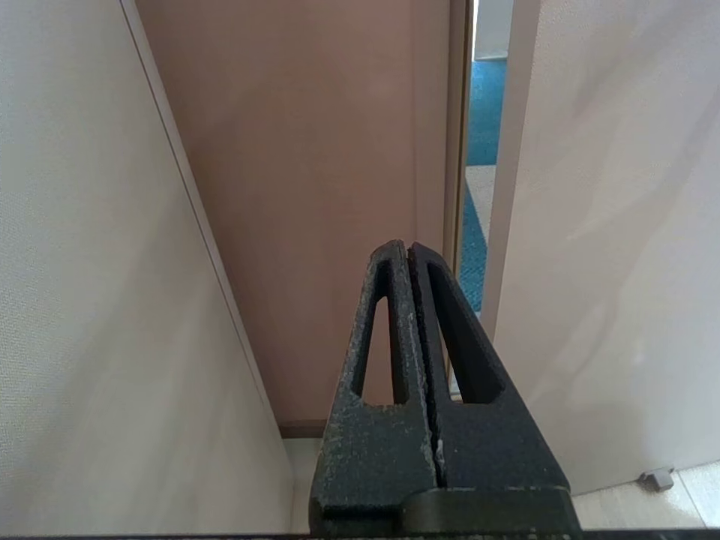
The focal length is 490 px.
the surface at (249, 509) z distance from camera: 26.1 in.
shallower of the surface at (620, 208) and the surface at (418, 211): The surface at (620, 208).
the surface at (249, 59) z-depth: 20.8 in.
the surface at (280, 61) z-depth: 20.9 in.
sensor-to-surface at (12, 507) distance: 11.0 in.
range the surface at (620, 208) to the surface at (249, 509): 23.0 in.
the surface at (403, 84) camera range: 21.4 in.
